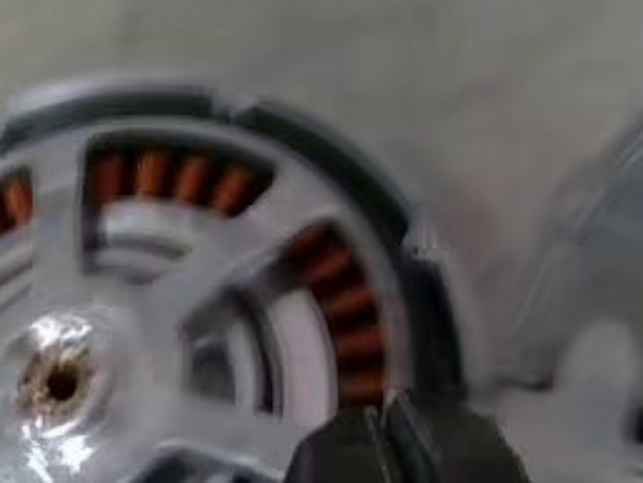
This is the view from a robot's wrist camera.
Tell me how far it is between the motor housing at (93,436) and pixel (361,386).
3.3 centimetres.
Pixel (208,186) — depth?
13.8 centimetres.
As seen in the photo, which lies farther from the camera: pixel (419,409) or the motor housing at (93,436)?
The motor housing at (93,436).
